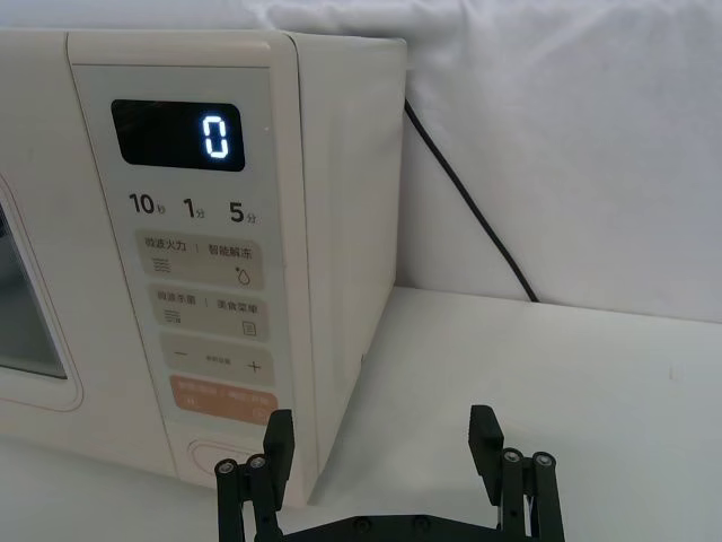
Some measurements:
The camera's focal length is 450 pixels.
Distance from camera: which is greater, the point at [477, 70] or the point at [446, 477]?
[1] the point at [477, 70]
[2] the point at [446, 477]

1

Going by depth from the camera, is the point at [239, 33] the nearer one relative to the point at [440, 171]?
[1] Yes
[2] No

1

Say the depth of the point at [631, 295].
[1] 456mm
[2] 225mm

1

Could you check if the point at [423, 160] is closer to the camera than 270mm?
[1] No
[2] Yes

1

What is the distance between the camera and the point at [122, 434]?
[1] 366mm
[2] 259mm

2

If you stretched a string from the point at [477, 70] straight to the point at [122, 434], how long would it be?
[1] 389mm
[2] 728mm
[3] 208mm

1

